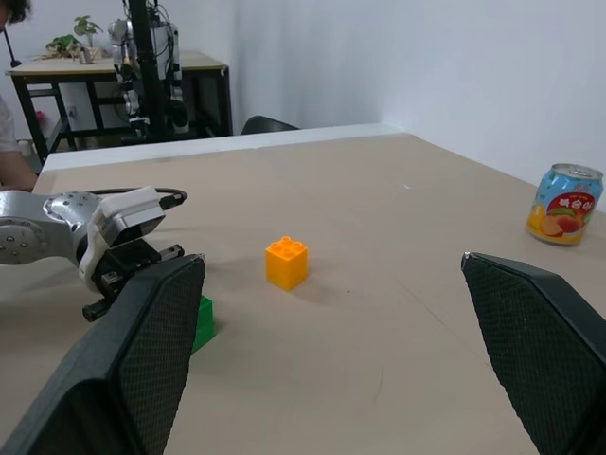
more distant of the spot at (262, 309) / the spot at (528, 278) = the spot at (262, 309)
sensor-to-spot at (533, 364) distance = 2.9 inches
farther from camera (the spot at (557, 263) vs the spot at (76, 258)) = the spot at (557, 263)
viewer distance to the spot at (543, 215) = 17.1 inches
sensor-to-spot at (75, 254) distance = 12.3 inches
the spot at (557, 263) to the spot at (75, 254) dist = 18.7 inches
